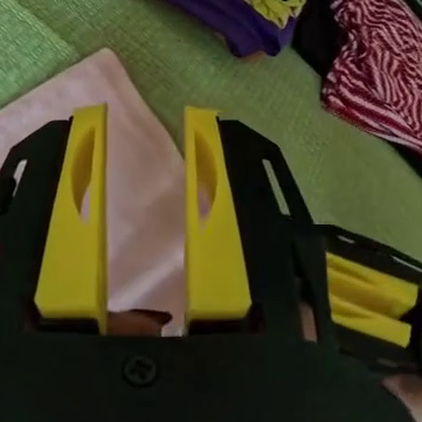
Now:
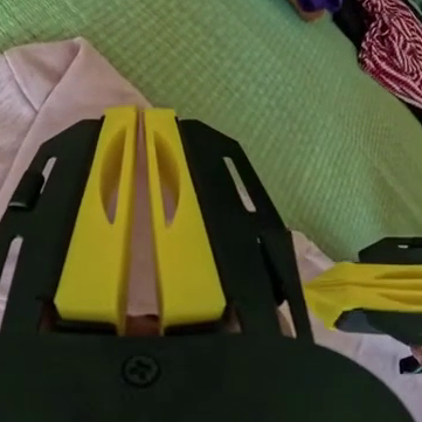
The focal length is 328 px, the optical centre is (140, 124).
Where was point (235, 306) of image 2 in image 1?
on the gripper
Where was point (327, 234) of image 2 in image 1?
hidden
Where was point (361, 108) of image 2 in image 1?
[310, 170]
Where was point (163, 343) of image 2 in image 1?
on the gripper
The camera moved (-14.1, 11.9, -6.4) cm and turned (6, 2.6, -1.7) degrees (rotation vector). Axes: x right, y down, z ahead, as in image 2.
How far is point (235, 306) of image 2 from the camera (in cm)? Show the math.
Same point in image 1: it moves with the camera, so can't triangulate
Depth by eye: about 6.2 cm
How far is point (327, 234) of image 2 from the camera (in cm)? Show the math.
Same point in image 1: hidden, so can't triangulate
Depth by eye: about 29.7 cm
